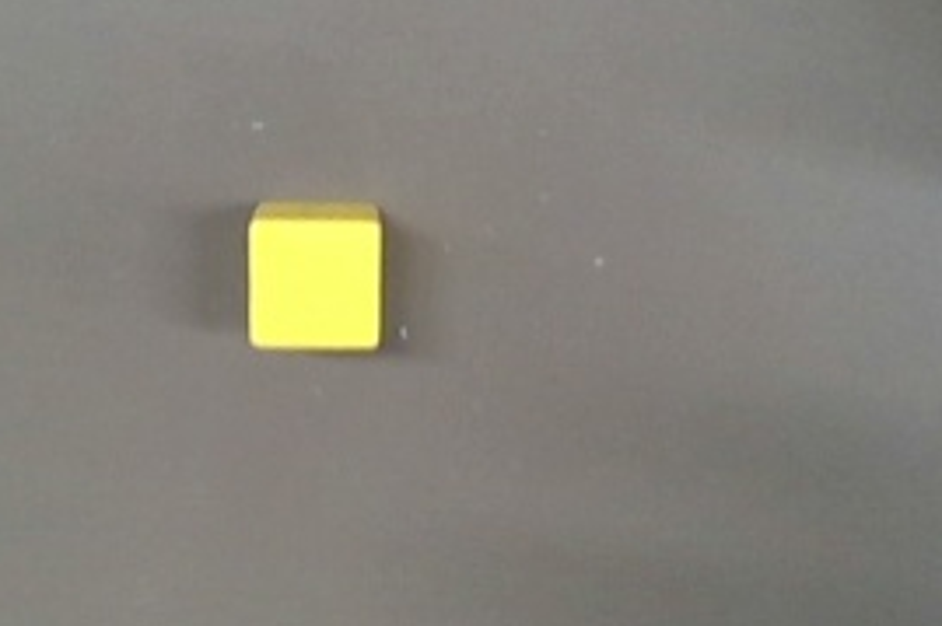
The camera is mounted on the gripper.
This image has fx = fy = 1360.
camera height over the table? Around 21.7 inches.
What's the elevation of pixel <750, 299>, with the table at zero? Around 0.0 inches.
